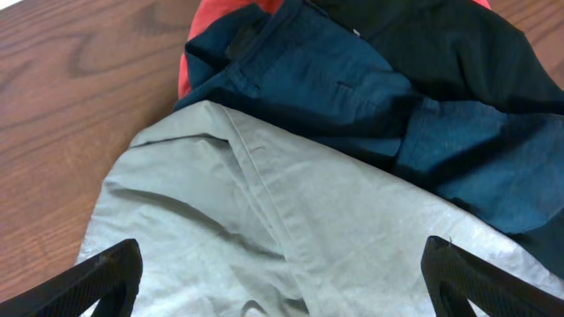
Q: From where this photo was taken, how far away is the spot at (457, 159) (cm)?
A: Roughly 26.7 centimetres
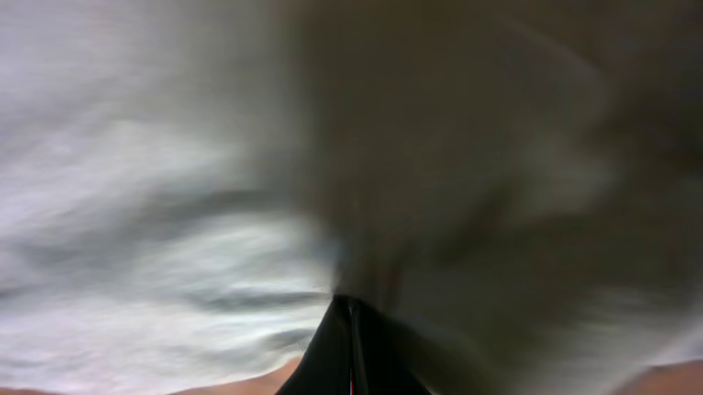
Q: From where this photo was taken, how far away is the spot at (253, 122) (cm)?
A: Roughly 7.7 centimetres
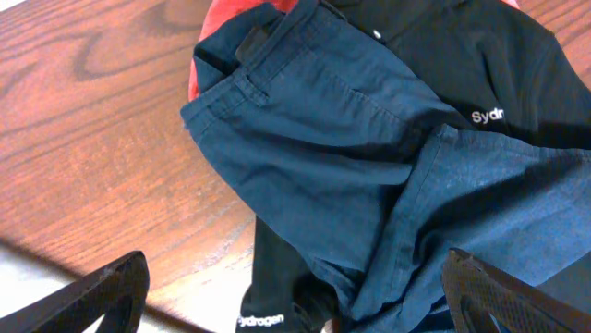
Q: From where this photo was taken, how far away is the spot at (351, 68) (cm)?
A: Roughly 28.9 centimetres
